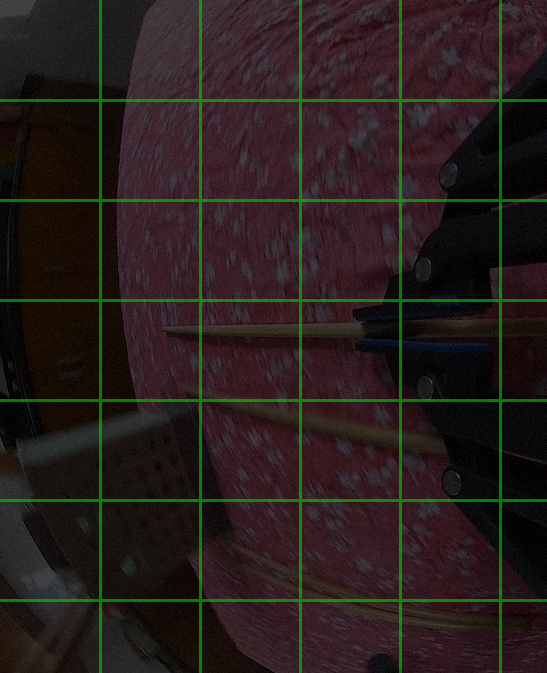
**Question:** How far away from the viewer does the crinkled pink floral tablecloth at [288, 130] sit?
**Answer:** 13.7cm

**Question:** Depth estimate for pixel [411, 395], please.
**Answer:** 11.8cm

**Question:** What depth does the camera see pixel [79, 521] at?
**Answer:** 14.2cm

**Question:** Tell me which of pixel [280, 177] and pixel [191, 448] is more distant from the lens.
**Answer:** pixel [191, 448]

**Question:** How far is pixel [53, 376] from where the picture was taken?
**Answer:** 97.5cm

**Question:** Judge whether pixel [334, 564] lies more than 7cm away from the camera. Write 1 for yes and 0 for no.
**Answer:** 1

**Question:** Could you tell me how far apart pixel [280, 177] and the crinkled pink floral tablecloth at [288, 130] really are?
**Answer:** 2.8cm

